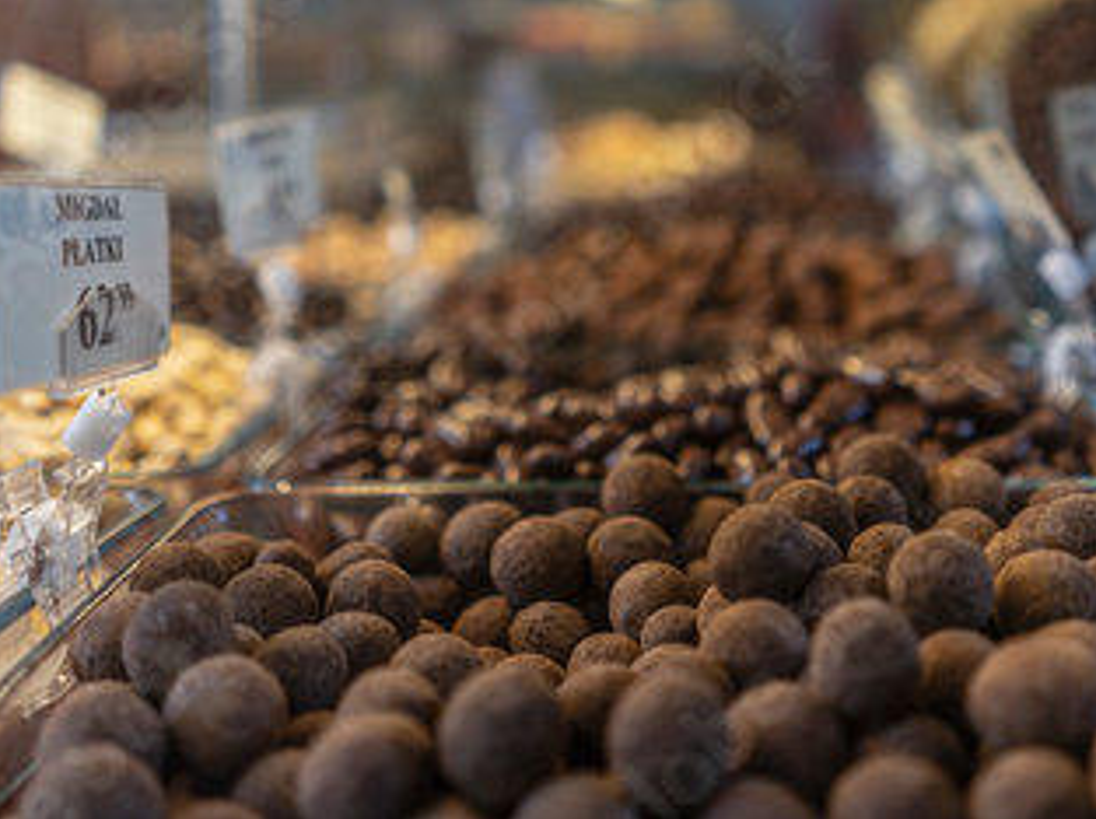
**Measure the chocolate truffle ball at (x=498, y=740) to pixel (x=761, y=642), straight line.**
The distance is about 60 millimeters.

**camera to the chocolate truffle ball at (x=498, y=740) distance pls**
I'd say 297 millimeters.

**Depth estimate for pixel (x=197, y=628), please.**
The depth is 344 millimeters.

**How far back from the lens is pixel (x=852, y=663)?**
310 millimeters or so.

